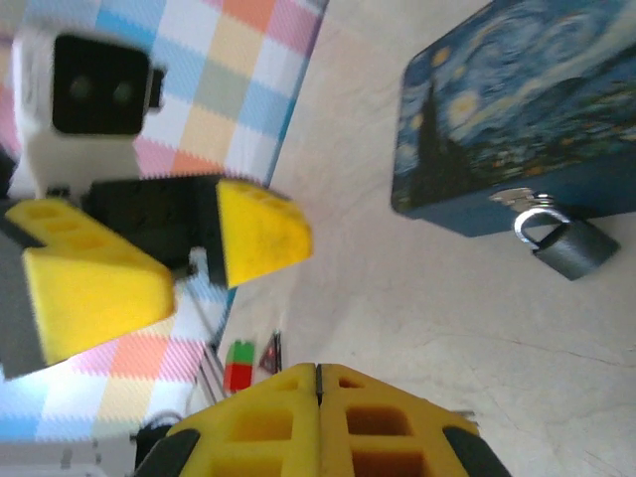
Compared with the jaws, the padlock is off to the right.
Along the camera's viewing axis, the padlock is 21.3 cm out.
